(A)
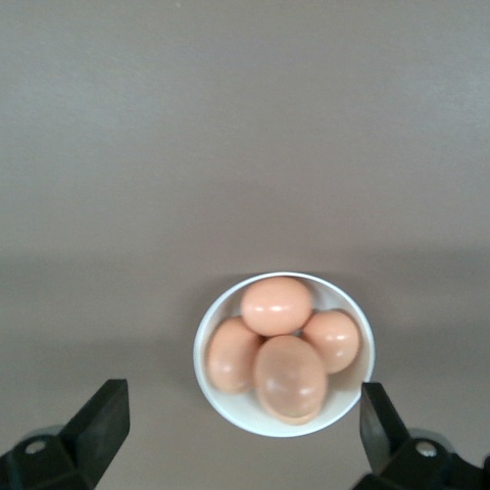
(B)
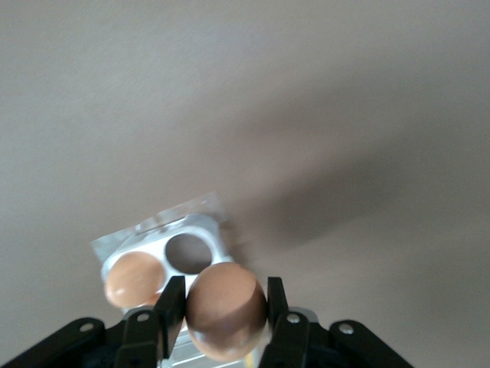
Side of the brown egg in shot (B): left.
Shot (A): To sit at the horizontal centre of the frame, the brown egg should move left.
